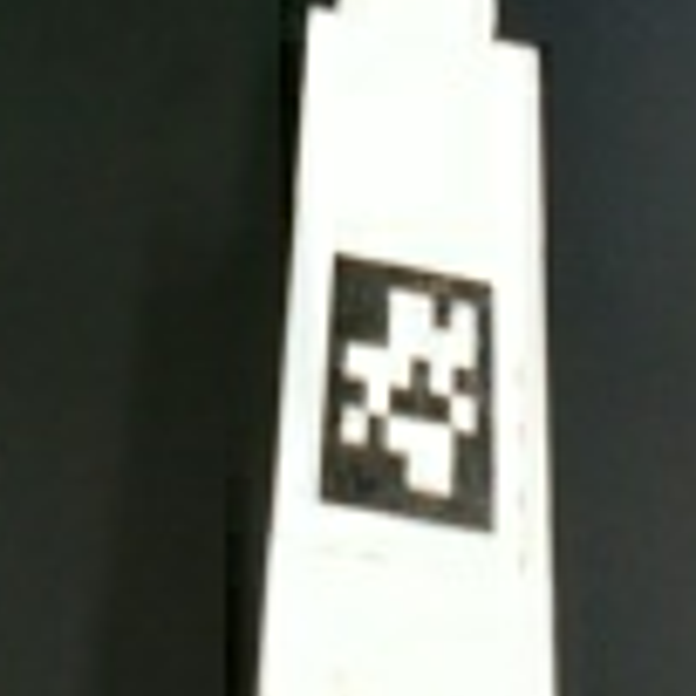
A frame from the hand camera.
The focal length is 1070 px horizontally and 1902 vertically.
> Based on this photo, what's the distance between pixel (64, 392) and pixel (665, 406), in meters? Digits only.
0.09
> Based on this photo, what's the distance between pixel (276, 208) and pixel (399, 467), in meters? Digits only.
0.06
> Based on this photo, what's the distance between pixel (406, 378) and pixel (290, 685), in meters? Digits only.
0.03
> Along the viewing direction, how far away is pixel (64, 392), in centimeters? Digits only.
16
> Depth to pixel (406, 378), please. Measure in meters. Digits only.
0.13
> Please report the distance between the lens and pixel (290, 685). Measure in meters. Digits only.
0.11
